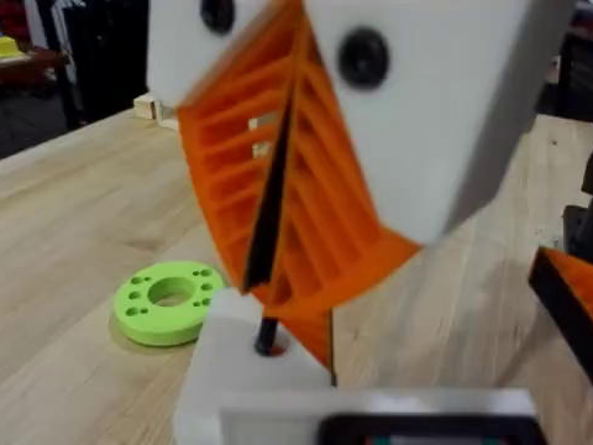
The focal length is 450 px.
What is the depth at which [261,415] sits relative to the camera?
10.0 centimetres

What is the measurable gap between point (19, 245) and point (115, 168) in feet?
0.580

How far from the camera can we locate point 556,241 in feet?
1.617

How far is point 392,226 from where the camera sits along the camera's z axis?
96 mm

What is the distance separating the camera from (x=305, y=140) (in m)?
0.114

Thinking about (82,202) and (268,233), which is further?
(82,202)

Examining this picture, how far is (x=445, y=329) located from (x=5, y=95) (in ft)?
12.939

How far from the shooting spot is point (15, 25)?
3.146 m

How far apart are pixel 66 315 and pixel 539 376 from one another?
0.386m

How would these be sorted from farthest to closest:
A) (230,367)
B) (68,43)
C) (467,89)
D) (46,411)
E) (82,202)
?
(68,43)
(82,202)
(46,411)
(230,367)
(467,89)

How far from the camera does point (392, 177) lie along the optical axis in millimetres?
92

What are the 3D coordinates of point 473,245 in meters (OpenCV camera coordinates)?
(0.196, 0.025, 0.484)

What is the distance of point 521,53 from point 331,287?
7.3cm

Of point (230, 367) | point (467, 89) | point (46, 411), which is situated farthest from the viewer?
point (46, 411)

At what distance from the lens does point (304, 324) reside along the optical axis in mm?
154

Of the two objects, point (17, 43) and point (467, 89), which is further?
point (17, 43)

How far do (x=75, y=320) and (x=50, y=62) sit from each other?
4.320 ft

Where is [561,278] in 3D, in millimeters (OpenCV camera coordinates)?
(86, 18, 140)

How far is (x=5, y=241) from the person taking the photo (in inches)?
18.56

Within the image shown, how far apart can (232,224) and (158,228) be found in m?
0.373

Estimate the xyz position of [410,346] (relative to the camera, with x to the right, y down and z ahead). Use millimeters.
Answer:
(94, 102, 363)

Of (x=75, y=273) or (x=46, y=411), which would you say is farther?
(x=75, y=273)

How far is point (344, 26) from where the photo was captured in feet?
0.296
